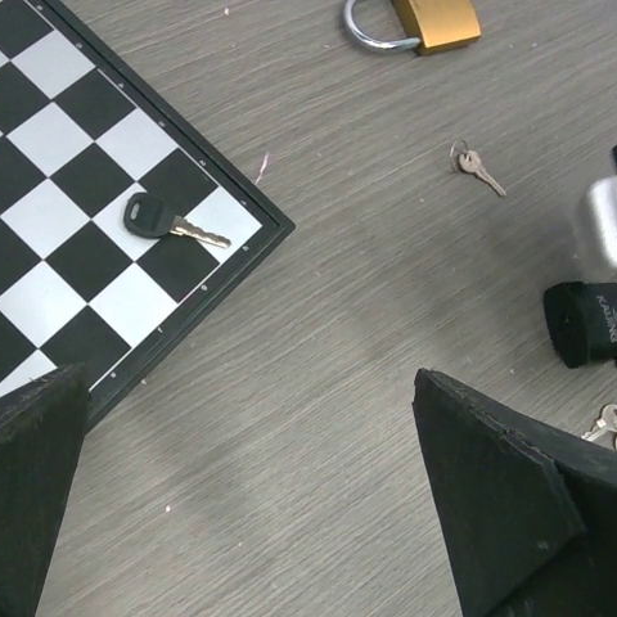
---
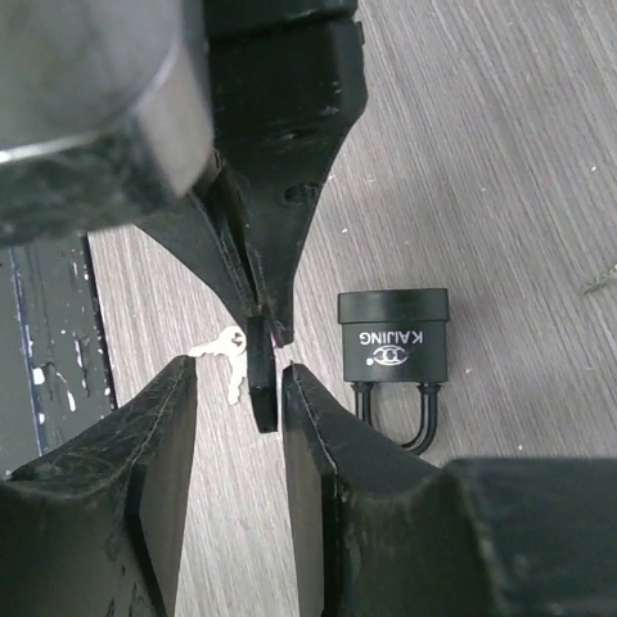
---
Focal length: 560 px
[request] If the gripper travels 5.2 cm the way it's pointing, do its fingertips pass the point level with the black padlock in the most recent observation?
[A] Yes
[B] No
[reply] B
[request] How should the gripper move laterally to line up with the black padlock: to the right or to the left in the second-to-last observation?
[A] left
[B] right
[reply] B
